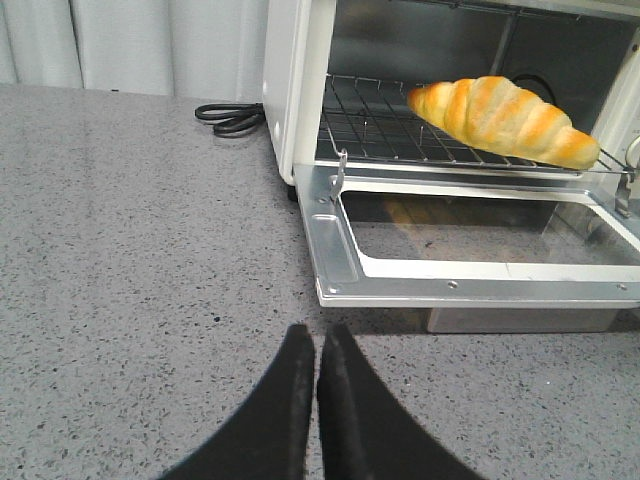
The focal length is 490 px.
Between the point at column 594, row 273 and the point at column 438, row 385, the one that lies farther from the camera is the point at column 594, row 273.
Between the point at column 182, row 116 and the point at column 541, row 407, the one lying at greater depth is the point at column 182, row 116.
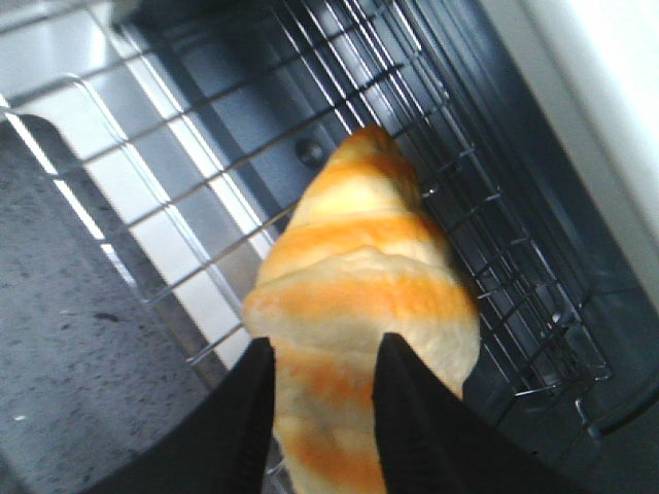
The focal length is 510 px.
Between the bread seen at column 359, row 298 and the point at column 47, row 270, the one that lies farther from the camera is the point at column 47, row 270.
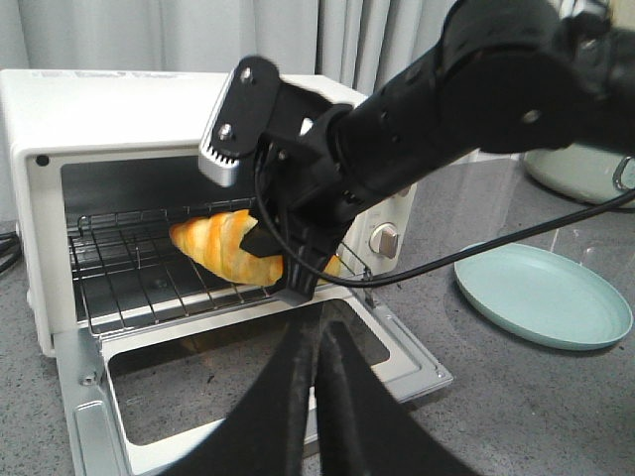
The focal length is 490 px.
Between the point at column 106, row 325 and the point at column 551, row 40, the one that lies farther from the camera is the point at column 106, row 325.
